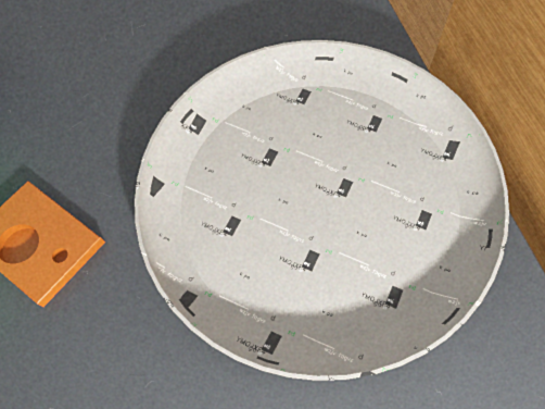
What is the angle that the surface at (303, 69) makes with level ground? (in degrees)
34
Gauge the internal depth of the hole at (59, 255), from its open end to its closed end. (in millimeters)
6
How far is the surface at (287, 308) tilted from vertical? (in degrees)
90
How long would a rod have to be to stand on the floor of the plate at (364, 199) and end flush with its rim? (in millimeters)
23
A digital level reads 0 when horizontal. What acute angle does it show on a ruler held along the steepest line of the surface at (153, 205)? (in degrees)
44
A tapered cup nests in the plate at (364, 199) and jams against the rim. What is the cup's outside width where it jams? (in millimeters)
231
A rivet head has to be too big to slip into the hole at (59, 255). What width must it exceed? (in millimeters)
10
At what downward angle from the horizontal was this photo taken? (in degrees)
66
